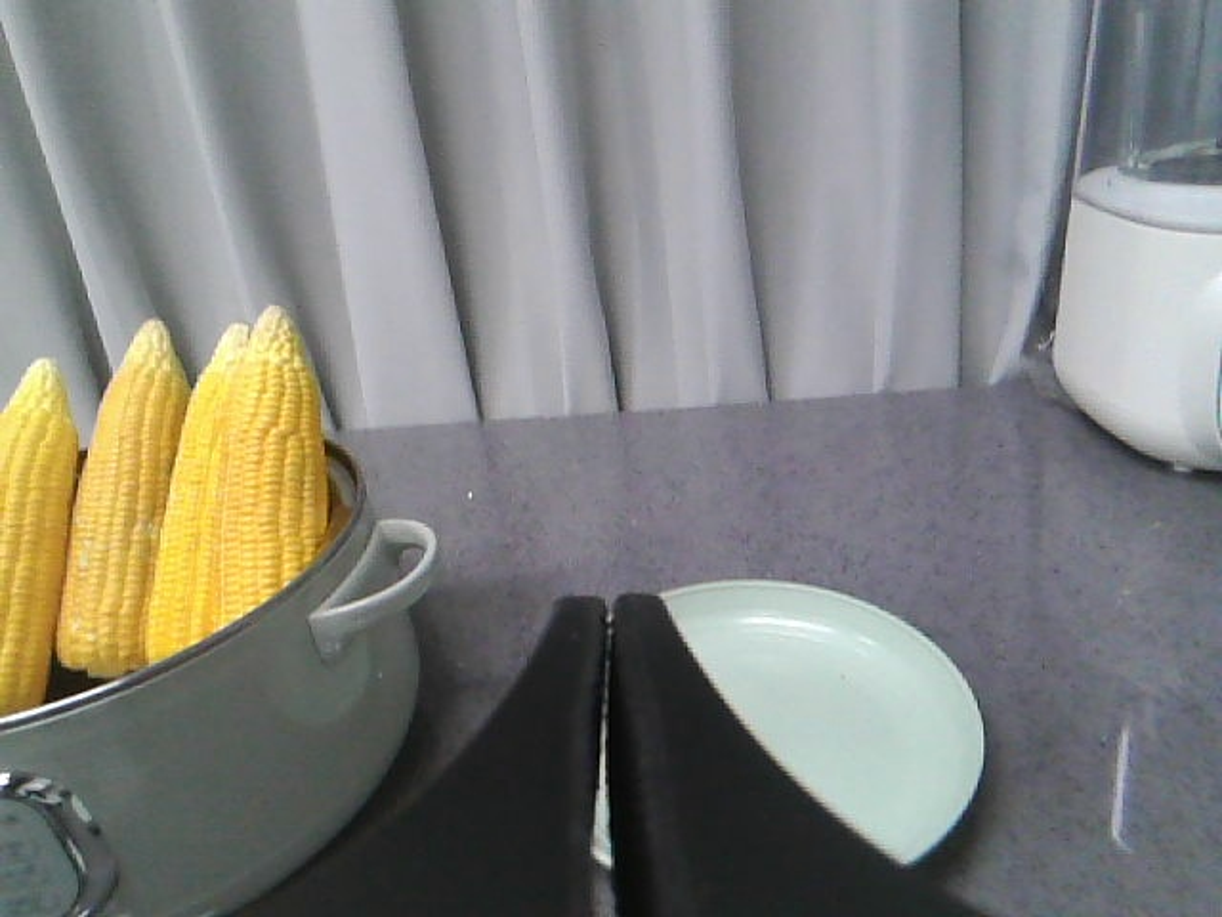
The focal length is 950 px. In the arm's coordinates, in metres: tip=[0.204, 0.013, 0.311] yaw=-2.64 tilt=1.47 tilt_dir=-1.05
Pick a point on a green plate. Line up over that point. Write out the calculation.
Green plate: pixel (841, 709)
Where the gripper would land: below the picture
Error right in the picture ~ 0.077 m
Error up in the picture ~ 0.245 m
Picture right, in the arm's axes = (cos(yaw), sin(yaw)) = (cos(-2.64), sin(-2.64)) = (-0.877, -0.481)
Picture up, in the arm's axes = (-sin(yaw), cos(yaw)) = (0.481, -0.877)
Move = error right * picture right + error up * picture up = 0.077 * (-0.877, -0.481) + 0.245 * (0.481, -0.877) = (0.050, -0.252) m
Goal = tip + move = (0.204, 0.013) + (0.050, -0.252) = (0.254, -0.239) m
Distance to move = sqrt(0.050**2 + (-0.252)**2) = 0.257 m
Already lined up (within 0.02 m)? 0.257 >= 0.02, so no
